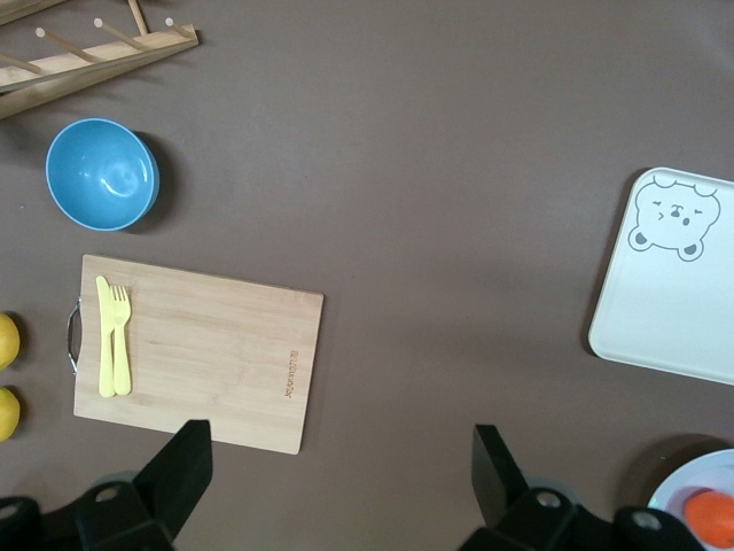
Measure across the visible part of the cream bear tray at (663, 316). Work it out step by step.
Real span ≈ 26.7 cm
Edge pixels: (659, 368), (698, 176)
Apparent span = √((698 - 659)² + (368 - 176)²) = 196 px
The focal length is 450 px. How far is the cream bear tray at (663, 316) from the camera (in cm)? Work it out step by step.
Distance = focal length × real span / apparent span = 450 × 26.7 / 196 = 61.3 cm
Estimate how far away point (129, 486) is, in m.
0.11
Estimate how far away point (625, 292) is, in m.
0.61
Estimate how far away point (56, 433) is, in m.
0.65
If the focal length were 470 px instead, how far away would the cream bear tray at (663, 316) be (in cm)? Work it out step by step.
Distance = focal length × real span / apparent span = 470 × 26.7 / 196 = 64.0 cm
